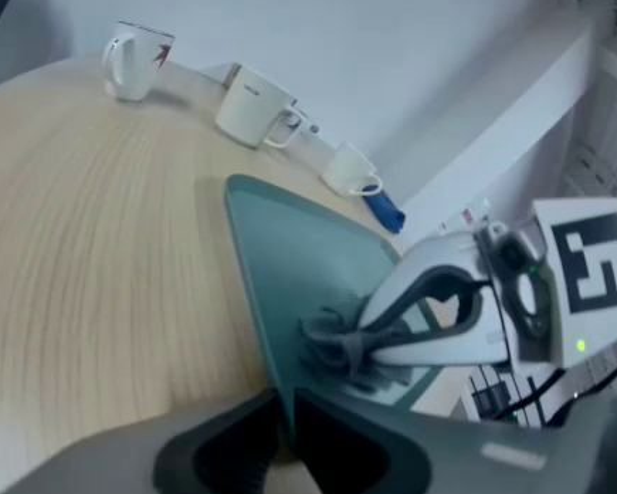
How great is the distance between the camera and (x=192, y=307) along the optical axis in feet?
0.329

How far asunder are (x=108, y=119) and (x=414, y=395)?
422 millimetres

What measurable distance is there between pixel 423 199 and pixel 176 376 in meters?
1.328

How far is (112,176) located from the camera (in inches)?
4.60

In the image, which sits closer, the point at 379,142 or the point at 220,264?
the point at 220,264

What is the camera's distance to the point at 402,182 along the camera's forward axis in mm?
1181

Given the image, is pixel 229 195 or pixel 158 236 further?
pixel 229 195

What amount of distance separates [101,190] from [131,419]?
0.140 meters

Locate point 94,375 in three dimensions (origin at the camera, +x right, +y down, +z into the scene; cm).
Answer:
(-8.3, 4.8, 4.8)

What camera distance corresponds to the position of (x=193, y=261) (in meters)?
0.121

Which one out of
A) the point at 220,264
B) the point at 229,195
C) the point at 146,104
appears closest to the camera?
the point at 220,264

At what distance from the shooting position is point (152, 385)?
62 millimetres

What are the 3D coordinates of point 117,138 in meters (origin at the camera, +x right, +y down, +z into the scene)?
(-0.168, -0.110, 0.144)

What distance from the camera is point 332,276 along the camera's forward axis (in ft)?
0.725

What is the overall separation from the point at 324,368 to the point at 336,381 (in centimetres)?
1.4

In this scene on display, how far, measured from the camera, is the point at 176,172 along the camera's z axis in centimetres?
16.7

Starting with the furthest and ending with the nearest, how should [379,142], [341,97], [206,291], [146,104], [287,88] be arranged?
1. [379,142]
2. [341,97]
3. [287,88]
4. [146,104]
5. [206,291]

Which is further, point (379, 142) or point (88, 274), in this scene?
point (379, 142)

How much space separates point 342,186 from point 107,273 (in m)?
0.422

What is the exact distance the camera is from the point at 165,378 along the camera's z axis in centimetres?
6.8

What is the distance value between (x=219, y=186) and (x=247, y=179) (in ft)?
0.107

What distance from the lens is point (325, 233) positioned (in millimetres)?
277

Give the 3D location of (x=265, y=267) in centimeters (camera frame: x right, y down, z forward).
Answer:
(-3.3, 1.5, 16.2)
